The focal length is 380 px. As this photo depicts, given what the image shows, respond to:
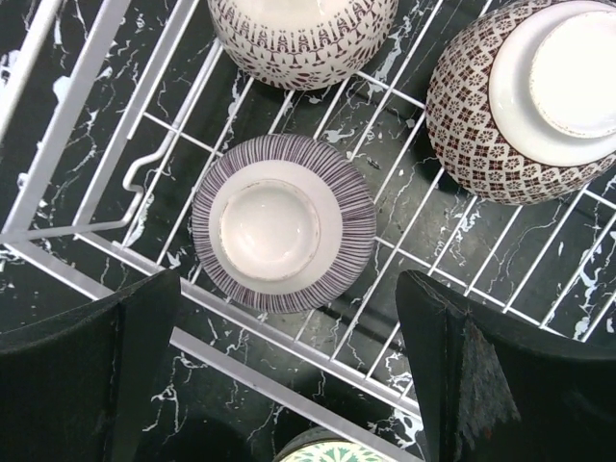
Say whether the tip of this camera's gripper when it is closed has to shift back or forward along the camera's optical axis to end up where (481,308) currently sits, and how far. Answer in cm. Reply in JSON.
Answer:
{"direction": "back", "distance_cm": 4.8}

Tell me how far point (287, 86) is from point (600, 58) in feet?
0.500

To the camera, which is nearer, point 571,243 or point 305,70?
point 305,70

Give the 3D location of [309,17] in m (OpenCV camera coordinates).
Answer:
(0.000, -0.107, 0.186)

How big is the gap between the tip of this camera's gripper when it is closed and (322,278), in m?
0.053

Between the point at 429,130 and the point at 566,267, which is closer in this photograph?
the point at 429,130

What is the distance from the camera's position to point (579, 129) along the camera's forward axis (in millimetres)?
165

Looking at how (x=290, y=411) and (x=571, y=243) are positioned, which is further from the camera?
(x=290, y=411)

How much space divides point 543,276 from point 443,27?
0.636 ft

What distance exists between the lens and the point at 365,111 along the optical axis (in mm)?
274

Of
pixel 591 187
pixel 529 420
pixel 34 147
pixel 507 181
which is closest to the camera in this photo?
pixel 529 420

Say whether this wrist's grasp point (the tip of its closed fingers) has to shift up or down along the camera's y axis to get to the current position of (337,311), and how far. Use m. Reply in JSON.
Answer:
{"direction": "down", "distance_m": 0.042}

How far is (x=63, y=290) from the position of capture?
0.998ft

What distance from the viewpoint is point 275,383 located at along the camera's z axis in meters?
0.196

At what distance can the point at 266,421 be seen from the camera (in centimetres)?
30.4

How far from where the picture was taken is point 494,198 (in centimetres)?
22.1

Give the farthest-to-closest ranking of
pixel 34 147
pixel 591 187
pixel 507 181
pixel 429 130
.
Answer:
pixel 34 147 > pixel 591 187 > pixel 429 130 > pixel 507 181

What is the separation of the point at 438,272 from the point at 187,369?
21.1 centimetres

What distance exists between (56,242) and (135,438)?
9.87 inches

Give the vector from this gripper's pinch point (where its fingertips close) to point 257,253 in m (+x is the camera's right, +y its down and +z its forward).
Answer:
(-0.017, -0.008, 0.034)

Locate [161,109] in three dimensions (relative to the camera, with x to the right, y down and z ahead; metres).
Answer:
(-0.111, -0.094, 0.284)

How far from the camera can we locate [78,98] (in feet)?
0.602

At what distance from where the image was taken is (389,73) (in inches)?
10.63

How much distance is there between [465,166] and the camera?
210mm

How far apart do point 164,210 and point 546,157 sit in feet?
0.828

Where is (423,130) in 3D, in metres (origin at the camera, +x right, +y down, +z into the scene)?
(0.083, -0.075, 0.273)

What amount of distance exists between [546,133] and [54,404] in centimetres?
20.3
